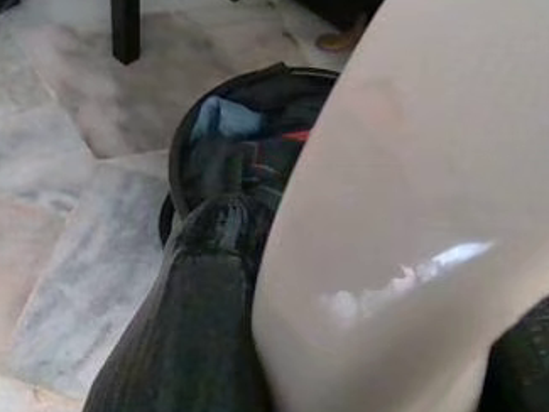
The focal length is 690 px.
<question>how much deeper in the frame is pixel x=98, y=183 than pixel x=228, y=360
[A] 4.12 meters
[B] 0.86 meters
[C] 2.45 meters
[D] 1.45 meters</question>
<answer>B</answer>
<question>Work out how far pixel x=36, y=242 is from pixel x=228, y=360.
[A] 0.59 meters
[B] 0.85 meters</question>
<answer>B</answer>
<question>How far into the scene is pixel x=46, y=338, counting from the camera?
[A] 1.67 meters
[B] 0.18 meters
[C] 0.79 meters
[D] 0.37 meters</question>
<answer>C</answer>
<question>Is pixel x=39, y=380 less than 0.4 meters out from the lens?
[A] No
[B] Yes</question>
<answer>A</answer>
<question>Find the depth of pixel x=19, y=247.
[A] 0.43 meters
[B] 0.85 meters
[C] 1.68 meters
[D] 3.32 meters</question>
<answer>B</answer>
